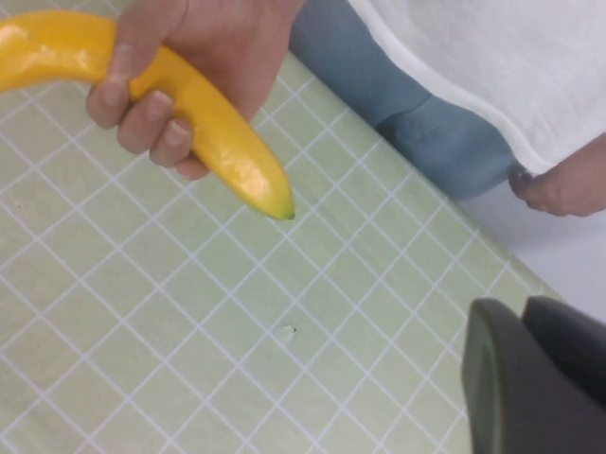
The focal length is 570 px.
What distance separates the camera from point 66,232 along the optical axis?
19.68 inches

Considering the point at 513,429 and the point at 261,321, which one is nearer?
the point at 513,429

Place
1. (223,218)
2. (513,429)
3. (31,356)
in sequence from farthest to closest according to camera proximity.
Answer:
(223,218)
(31,356)
(513,429)

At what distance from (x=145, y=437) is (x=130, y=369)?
0.056m

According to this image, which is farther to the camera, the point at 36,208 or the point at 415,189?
the point at 415,189

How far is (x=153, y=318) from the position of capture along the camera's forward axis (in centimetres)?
50.3

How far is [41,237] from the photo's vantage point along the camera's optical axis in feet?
1.610

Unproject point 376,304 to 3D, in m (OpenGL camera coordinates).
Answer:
(0.075, -0.065, -0.575)

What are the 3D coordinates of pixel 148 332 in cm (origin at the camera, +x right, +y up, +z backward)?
(-13.2, -8.1, -49.8)

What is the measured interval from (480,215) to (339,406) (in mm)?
307

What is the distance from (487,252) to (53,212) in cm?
44.4

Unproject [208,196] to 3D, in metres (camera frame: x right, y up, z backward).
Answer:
(-0.089, 0.042, -0.554)

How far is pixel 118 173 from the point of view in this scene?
53.1 centimetres

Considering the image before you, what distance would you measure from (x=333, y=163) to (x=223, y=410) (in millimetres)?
273

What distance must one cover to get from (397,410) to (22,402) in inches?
12.82

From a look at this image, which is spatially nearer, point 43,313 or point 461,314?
point 43,313

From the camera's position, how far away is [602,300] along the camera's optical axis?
0.686 m

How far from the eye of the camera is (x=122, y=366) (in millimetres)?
483

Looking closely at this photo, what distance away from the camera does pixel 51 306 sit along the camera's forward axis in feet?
1.561

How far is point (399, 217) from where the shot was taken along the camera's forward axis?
0.614 metres

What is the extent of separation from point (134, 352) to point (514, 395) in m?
0.448

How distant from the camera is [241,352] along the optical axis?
0.518 meters

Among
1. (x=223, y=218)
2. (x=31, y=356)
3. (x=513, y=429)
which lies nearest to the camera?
(x=513, y=429)
